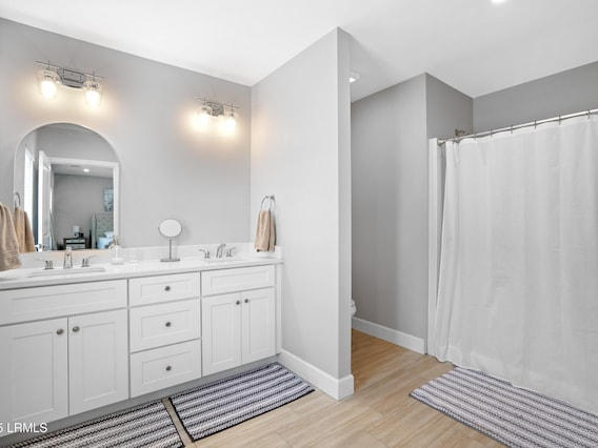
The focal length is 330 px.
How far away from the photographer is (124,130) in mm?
2576

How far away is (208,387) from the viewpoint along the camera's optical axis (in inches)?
94.3

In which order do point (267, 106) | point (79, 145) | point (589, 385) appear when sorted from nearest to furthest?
1. point (589, 385)
2. point (79, 145)
3. point (267, 106)

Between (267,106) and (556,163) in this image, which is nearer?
(556,163)

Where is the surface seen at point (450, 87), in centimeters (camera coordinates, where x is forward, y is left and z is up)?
(320, -148, 134)

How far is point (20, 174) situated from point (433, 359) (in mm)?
3443

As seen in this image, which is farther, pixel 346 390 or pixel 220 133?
pixel 220 133

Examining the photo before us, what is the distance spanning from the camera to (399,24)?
2.23m

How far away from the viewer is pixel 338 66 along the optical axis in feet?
7.40

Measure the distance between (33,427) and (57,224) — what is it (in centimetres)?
127

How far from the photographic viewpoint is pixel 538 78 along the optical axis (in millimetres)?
3005

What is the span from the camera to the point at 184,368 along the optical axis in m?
2.29

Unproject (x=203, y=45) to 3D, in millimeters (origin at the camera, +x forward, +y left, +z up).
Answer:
(2507, 726, 1362)

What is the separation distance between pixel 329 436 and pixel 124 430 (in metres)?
1.18

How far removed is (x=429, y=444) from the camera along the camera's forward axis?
1785mm

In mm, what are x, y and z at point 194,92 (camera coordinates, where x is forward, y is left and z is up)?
(2911, 927, 1171)

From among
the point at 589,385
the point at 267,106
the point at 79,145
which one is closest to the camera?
the point at 589,385

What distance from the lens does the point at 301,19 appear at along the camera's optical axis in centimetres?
217

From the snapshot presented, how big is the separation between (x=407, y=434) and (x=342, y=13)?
102 inches

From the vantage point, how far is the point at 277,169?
113 inches

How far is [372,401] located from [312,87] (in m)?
2.28

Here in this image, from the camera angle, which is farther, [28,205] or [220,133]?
[220,133]

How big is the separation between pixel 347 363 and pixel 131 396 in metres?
1.44
